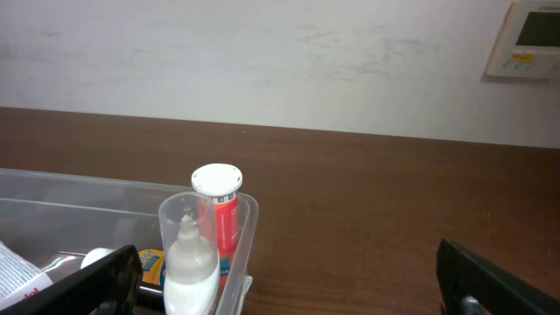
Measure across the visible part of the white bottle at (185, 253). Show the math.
Actual span ~ 3.1 cm
Edges: (166, 255), (217, 252)
Span in the image = sqrt((217 - 166)**2 + (255 - 252)**2) = 51 px
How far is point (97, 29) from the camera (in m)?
0.575
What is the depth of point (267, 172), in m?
0.464
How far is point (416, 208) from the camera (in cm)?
39.6
